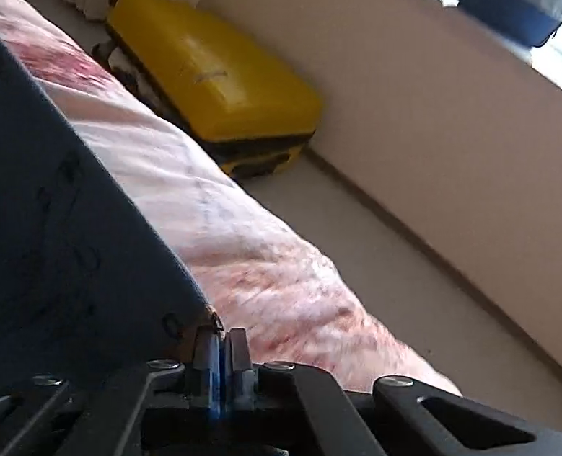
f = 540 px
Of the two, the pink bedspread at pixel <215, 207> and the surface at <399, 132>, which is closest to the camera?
pink bedspread at pixel <215, 207>
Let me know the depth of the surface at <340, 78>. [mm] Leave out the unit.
1533
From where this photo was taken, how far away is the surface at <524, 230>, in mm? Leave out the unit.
1353
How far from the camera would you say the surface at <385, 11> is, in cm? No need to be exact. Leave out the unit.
139
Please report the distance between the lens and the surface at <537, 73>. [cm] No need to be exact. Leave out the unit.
123
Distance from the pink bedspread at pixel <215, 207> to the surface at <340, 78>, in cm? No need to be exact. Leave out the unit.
130
